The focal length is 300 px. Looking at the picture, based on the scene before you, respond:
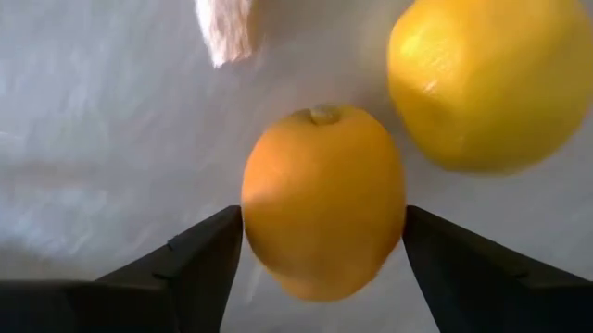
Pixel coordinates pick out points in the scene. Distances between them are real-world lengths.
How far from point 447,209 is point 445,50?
0.298 ft

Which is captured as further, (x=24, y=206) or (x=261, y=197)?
(x=24, y=206)

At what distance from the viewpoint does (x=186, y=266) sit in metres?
0.063

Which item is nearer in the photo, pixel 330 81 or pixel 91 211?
pixel 330 81

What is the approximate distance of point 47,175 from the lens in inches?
5.15

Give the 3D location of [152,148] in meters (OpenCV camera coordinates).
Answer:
(-0.061, -0.009, 0.126)

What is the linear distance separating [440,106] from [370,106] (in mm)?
41

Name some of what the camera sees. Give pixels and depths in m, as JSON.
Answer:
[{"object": "orange lemon", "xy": [322, 200], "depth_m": 0.084}, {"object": "yellow lemon", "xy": [482, 83], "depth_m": 0.073}]

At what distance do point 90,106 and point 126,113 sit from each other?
0.046 feet

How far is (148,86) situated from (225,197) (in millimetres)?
56

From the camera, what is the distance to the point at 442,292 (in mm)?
82

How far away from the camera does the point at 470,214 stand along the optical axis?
0.145m

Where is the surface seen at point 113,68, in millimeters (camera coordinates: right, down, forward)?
(-69, -37, 111)

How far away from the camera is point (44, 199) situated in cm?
13.7

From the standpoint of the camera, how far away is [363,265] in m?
0.091

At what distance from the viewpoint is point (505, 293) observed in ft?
0.198

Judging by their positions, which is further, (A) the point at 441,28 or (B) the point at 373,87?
(B) the point at 373,87

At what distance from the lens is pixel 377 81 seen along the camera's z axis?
0.115m
